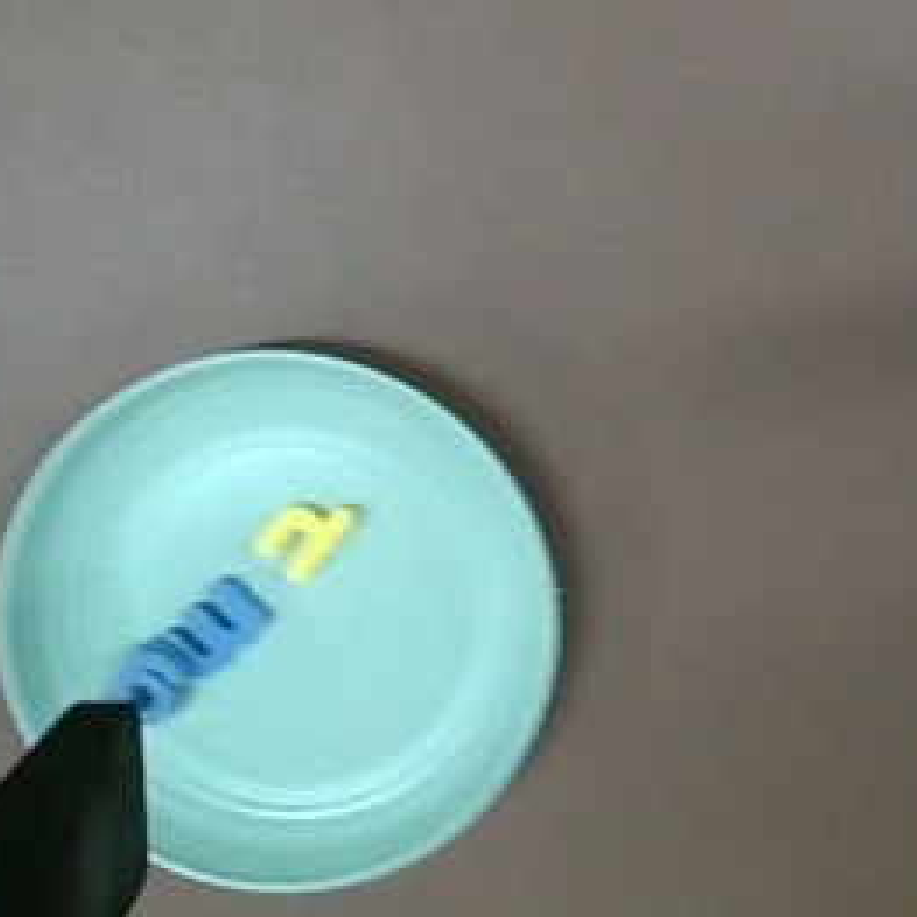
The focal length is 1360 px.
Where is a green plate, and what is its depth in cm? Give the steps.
Pixel: (316, 761)
Endpoints: (78, 421), (484, 806)
Span in pixels = sqrt((484 - 78)^2 + (806 - 421)^2) = 560 px
Physical span ≈ 20.1 cm
Depth = focal length * physical span / span in pixels = 1360 * 20.1 / 560 = 48.8 cm
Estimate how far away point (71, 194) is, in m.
0.49
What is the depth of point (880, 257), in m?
0.51
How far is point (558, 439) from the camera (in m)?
0.51
